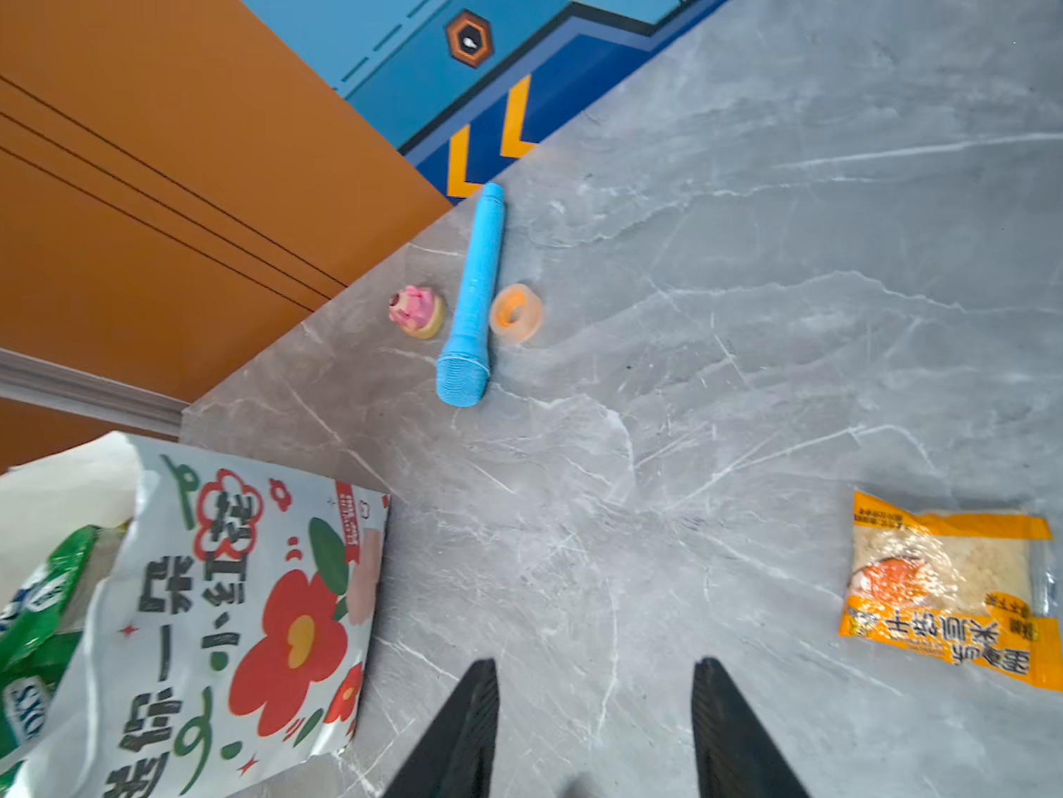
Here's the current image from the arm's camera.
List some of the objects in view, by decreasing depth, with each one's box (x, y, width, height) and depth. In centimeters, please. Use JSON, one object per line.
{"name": "pink cupcake toy", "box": [389, 285, 56, 55], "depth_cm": 50.8}
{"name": "orange tape roll", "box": [490, 284, 53, 59], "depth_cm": 46.7}
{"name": "blue toy microphone", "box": [437, 183, 68, 224], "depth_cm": 43.3}

